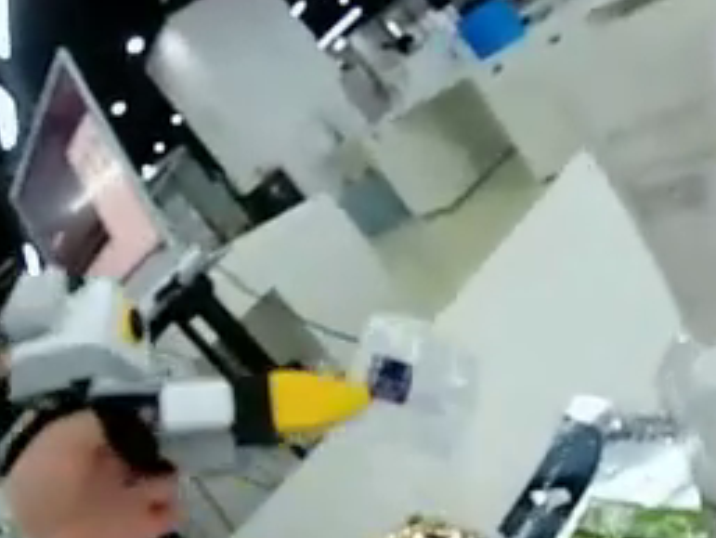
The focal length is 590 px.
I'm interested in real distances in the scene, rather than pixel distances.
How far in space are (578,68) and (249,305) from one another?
196.5 cm

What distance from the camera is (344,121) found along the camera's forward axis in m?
4.301

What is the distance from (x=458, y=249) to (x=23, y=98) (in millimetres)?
2534

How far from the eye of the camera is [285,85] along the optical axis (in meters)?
4.184

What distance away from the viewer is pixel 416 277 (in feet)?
10.026

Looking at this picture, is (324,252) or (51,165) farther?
(324,252)

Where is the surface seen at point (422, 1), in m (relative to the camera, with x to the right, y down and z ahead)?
(0.569, -2.325, 4.665)

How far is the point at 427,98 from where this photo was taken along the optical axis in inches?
130.98

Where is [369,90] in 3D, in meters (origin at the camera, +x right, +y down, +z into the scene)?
(0.082, -1.195, 3.780)

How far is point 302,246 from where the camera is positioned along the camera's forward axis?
7.209ft

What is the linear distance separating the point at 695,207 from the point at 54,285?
287 mm

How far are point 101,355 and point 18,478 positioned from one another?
7.8 cm

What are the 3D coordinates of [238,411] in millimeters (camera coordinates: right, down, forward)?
(-53, 63, 250)

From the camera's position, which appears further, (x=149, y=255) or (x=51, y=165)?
(x=51, y=165)

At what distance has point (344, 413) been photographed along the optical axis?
256mm

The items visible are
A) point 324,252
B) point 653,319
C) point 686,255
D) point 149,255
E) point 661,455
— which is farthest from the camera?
point 324,252

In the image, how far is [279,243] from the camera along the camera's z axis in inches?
85.39

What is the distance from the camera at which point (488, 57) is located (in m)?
2.809

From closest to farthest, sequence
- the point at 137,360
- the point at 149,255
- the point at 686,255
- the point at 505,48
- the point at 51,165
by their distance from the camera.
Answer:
the point at 686,255 → the point at 137,360 → the point at 149,255 → the point at 51,165 → the point at 505,48

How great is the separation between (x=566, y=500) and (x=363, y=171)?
3995 mm

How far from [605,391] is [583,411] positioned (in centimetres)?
1.9

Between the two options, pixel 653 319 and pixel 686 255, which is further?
pixel 653 319

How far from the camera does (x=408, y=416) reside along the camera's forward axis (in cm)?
26.7
